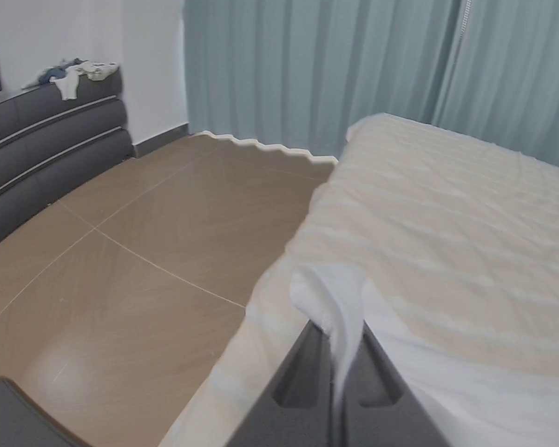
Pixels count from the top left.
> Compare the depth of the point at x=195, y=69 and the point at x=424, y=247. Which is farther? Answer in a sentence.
Of the point at x=195, y=69 and the point at x=424, y=247, the more distant from the viewpoint is the point at x=195, y=69.
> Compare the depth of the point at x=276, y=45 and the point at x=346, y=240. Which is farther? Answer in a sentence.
Of the point at x=276, y=45 and the point at x=346, y=240, the more distant from the viewpoint is the point at x=276, y=45.
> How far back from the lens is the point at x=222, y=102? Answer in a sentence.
In camera coordinates, the point at x=222, y=102 has a depth of 148.6 centimeters.
